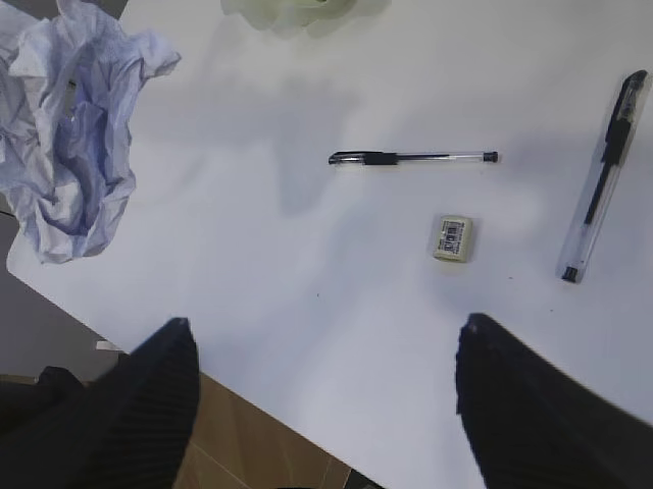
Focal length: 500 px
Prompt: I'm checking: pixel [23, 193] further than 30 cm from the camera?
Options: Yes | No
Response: No

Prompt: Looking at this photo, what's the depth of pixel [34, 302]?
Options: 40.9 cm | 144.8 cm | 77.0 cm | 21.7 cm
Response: 144.8 cm

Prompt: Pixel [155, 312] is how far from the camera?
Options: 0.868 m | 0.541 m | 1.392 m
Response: 0.541 m

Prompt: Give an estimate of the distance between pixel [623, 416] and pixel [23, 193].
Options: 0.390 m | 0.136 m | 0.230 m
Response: 0.230 m

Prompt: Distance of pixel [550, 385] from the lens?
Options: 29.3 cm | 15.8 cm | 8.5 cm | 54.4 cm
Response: 8.5 cm

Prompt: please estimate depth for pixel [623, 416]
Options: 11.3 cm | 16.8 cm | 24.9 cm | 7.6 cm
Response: 7.6 cm

